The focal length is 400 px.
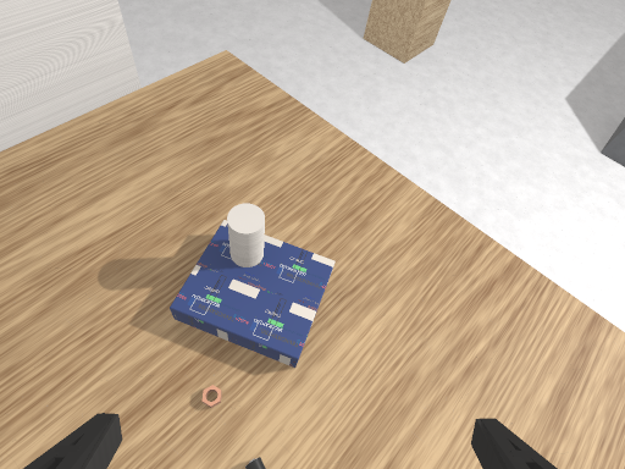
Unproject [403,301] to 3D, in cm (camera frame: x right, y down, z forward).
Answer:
(10.2, 7.4, 44.5)

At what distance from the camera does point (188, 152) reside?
527 mm

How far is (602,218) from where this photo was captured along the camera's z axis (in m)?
1.78

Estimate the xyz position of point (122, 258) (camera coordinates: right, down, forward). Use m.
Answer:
(-0.206, 0.026, 0.431)

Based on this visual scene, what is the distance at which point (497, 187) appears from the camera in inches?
71.14

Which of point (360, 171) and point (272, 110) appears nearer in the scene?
point (360, 171)

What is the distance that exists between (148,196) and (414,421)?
0.38 metres

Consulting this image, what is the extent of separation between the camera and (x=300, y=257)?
16.69 inches

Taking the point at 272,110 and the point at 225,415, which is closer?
the point at 225,415

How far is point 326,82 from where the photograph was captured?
81.84 inches

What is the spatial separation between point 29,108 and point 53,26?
263mm

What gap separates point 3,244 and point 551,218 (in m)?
1.91

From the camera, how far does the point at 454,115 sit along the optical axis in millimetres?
2059

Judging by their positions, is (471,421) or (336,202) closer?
(471,421)

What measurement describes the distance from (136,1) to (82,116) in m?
2.21

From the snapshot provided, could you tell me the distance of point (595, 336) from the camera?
45.0cm

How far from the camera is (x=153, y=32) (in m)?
2.13
